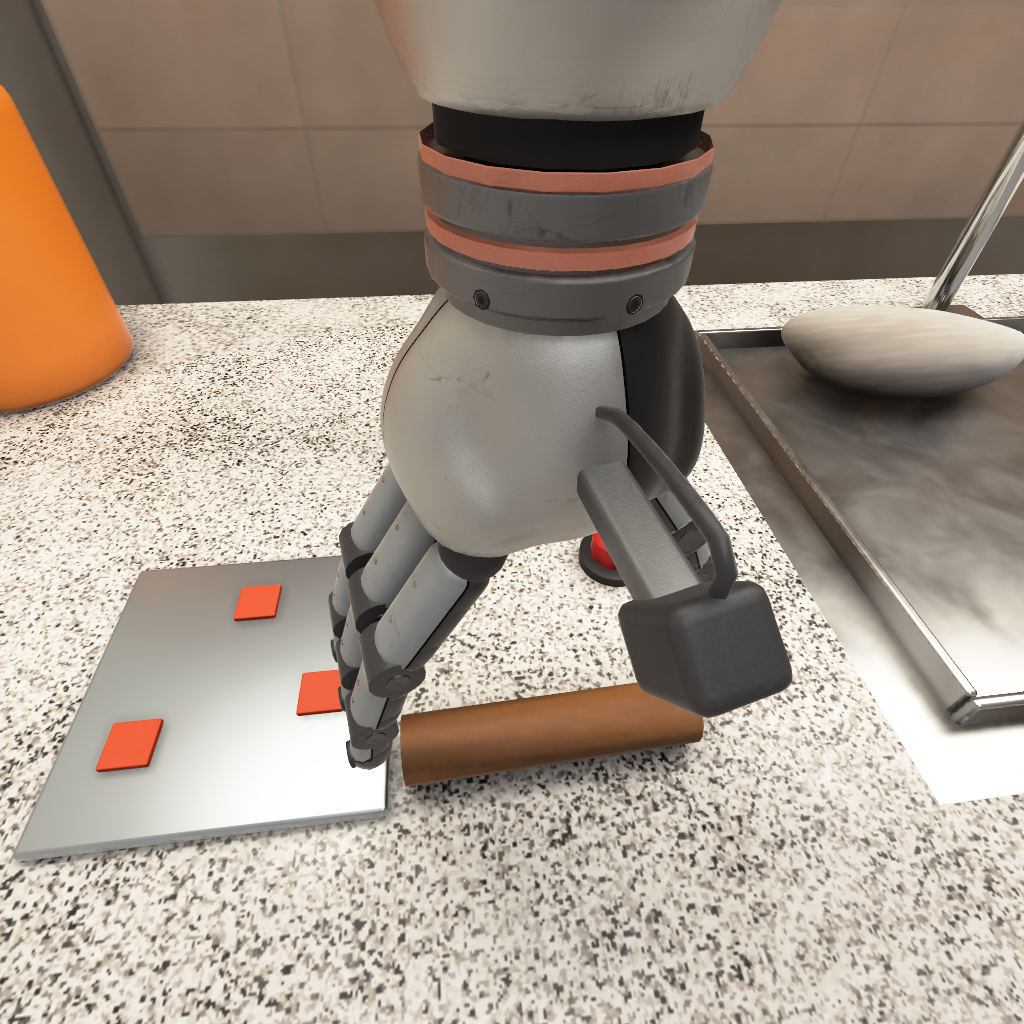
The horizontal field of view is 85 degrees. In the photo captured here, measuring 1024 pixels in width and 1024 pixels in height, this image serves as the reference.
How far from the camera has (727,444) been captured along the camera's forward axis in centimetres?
52.0

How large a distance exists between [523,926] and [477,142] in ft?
1.00

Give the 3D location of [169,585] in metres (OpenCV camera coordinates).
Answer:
(-0.236, 0.051, 0.384)

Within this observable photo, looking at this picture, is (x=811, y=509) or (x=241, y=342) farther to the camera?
(x=241, y=342)

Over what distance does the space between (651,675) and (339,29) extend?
3.298 feet

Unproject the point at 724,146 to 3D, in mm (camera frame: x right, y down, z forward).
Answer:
(355, -611, 930)

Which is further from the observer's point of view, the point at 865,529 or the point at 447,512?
the point at 865,529

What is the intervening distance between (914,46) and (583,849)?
1.22 m

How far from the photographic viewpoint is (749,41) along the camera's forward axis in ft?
0.28

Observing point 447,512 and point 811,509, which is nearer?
point 447,512

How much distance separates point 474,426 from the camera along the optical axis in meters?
0.13

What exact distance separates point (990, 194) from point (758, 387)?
33.5 cm

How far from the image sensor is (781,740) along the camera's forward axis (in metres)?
0.32

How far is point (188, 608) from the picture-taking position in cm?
37.1

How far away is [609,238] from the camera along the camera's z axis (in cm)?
9.8

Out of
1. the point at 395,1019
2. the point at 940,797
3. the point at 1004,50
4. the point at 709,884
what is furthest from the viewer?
the point at 1004,50

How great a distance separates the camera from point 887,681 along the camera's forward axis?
350mm

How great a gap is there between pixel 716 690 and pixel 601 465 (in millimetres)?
56

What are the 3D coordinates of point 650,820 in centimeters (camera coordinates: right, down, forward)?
(7.2, 16.1, 29.1)

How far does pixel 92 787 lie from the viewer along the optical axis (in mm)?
291

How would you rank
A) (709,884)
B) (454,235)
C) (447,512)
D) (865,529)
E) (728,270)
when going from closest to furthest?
(454,235)
(447,512)
(709,884)
(865,529)
(728,270)

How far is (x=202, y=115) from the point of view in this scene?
82.0 cm

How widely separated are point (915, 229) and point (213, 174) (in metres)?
1.79
